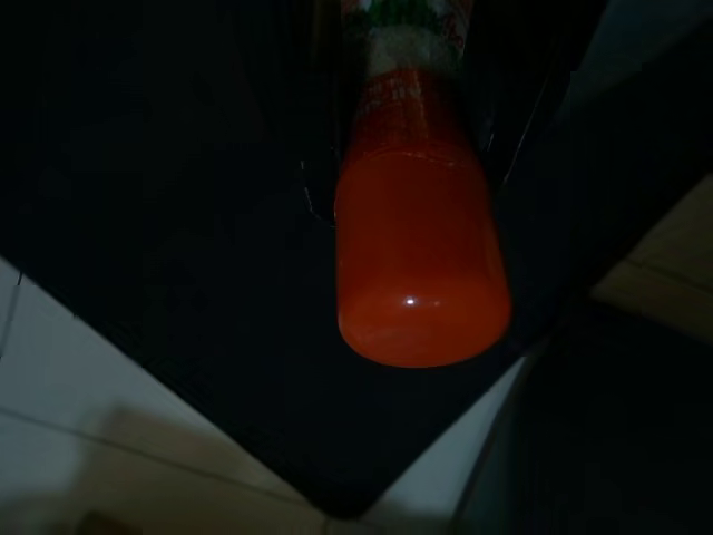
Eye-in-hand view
> Report the depth value at point (408, 190).
(a) 0.040 meters
(b) 0.063 meters
(b) 0.063 meters
> Give me the depth of point (358, 115).
(a) 0.226 meters
(b) 0.072 meters
(c) 0.154 meters
(d) 0.105 meters
(b) 0.072 meters
> Work out how far point (420, 89) is from the camera's viewpoint.
(a) 0.032 meters
(b) 0.070 meters
(c) 0.015 meters
(d) 0.154 meters
(b) 0.070 meters
> From where this photo was taken, how far away is point (367, 167)?
(a) 0.047 meters
(b) 0.066 meters
(c) 0.093 meters
(d) 0.130 meters
(b) 0.066 meters
